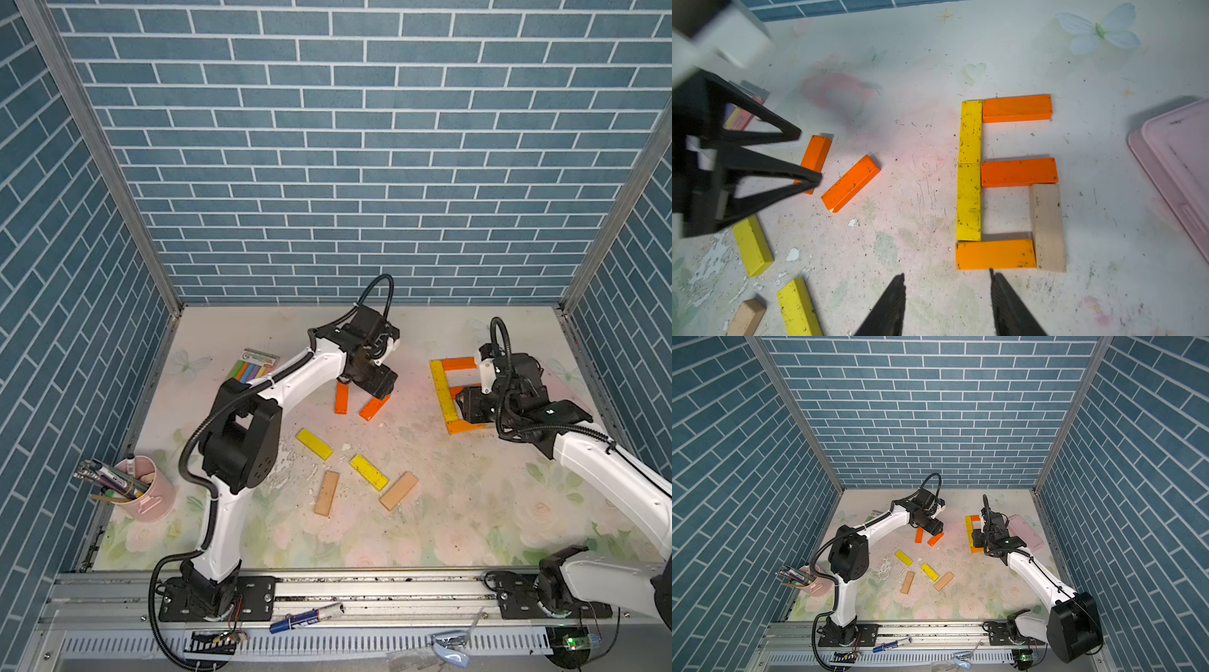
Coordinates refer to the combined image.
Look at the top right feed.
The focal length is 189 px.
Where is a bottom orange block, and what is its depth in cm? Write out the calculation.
Pixel: (994, 255)
Edges: (955, 256), (1034, 253)
Size in the image = sqrt((1034 - 955)^2 + (256 - 253)^2) = 79 px
Physical size ≈ 8.7 cm
Depth = focal length * physical size / size in the image = 189 * 8.7 / 79 = 20.8 cm
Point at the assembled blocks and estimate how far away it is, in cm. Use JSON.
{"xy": [969, 174], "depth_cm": 24.6}
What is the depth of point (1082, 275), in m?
0.20
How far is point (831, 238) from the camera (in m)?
0.28
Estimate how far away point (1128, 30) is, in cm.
27.6
